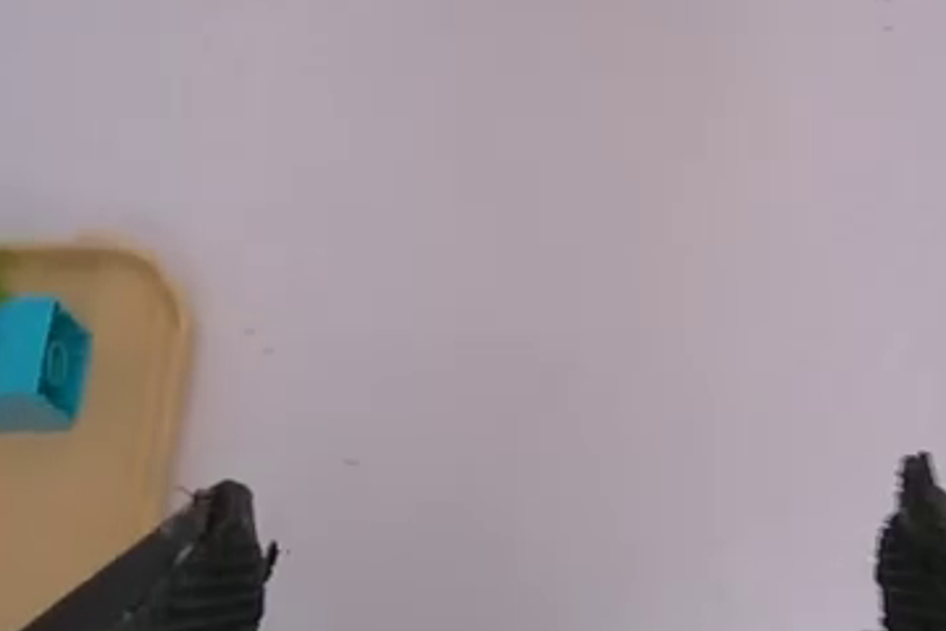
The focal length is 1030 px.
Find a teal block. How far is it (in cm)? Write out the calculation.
Pixel: (27, 356)
Opposite edges: (13, 429), (35, 297)
Apparent span = √((35 − 13)² + (429 − 297)²) = 134 px
Physical span ≈ 4.1 cm
Distance from the camera = focal length × physical span / apparent span = 1030 × 4.1 / 134 = 31.5 cm
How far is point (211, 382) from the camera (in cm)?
32.4
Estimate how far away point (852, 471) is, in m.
0.312
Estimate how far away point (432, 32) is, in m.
0.396
